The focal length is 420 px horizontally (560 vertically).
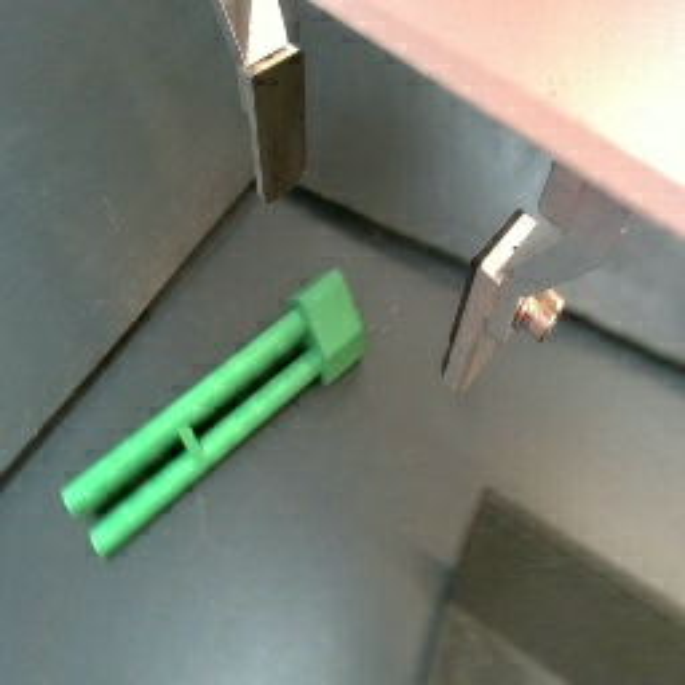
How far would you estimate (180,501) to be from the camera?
0.676 ft

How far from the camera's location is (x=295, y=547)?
19.5 cm

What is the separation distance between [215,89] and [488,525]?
0.271 metres

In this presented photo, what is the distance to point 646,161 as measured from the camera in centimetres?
5.7

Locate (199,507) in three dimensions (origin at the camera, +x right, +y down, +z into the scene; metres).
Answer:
(-0.066, 0.060, 0.205)

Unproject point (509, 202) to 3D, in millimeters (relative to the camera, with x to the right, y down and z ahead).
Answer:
(108, -66, 256)

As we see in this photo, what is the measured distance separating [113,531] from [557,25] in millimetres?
210

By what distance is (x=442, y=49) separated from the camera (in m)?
0.070

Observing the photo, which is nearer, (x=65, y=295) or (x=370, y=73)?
(x=65, y=295)

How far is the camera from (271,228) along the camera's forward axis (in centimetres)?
29.9

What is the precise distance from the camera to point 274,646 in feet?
0.578

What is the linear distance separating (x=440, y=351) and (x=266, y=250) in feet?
0.419

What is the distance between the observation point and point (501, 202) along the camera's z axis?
0.257 m

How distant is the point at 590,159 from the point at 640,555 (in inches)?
7.46

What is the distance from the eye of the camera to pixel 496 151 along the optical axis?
257 mm

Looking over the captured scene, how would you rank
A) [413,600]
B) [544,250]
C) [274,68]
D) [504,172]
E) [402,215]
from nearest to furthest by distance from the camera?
1. [544,250]
2. [274,68]
3. [413,600]
4. [504,172]
5. [402,215]

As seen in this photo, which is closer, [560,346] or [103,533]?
[103,533]

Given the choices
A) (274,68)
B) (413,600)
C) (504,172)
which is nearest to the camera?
(274,68)

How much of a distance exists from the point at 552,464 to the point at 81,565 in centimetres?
23.1

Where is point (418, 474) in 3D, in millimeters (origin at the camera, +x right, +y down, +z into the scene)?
(42, 49, 211)

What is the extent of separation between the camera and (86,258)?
0.236 meters

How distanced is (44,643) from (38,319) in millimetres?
118

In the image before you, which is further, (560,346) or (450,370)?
(560,346)
